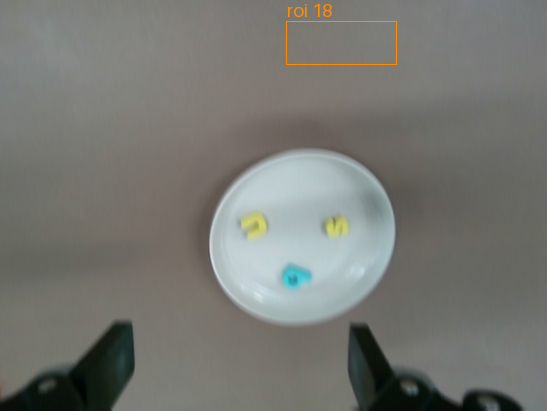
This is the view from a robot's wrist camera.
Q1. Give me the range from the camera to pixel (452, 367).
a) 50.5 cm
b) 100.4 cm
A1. a) 50.5 cm

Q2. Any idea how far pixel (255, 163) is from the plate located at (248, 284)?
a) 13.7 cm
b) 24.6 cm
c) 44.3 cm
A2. a) 13.7 cm

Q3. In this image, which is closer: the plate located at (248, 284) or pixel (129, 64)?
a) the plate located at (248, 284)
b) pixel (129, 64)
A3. b) pixel (129, 64)

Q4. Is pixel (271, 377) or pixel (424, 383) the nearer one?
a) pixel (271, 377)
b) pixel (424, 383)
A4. b) pixel (424, 383)

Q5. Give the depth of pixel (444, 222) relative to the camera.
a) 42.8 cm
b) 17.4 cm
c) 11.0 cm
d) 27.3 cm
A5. a) 42.8 cm

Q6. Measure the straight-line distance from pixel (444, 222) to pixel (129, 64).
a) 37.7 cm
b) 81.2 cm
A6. a) 37.7 cm

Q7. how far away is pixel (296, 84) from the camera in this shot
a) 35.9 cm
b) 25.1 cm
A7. a) 35.9 cm

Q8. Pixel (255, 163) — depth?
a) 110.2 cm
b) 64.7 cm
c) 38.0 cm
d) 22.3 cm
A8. c) 38.0 cm

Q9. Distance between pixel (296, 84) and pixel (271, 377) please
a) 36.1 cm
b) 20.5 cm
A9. a) 36.1 cm

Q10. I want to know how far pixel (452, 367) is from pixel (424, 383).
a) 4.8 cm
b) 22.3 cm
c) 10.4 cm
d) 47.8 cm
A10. d) 47.8 cm

